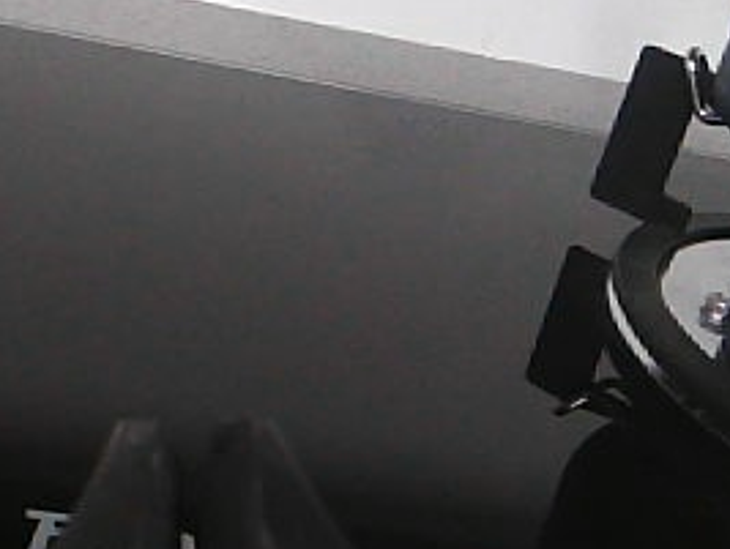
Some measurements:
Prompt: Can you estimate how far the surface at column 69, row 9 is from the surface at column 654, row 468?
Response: I'd say 295 millimetres.

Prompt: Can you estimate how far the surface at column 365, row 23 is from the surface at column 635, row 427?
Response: I'd say 297 millimetres.

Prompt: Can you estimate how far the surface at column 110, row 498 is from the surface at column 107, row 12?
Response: I'd say 442 millimetres.

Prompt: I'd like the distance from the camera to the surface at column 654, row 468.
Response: Its depth is about 318 millimetres.

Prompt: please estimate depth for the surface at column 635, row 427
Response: Estimated at 332 millimetres.

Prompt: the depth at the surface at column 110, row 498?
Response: 97 millimetres, roughly.

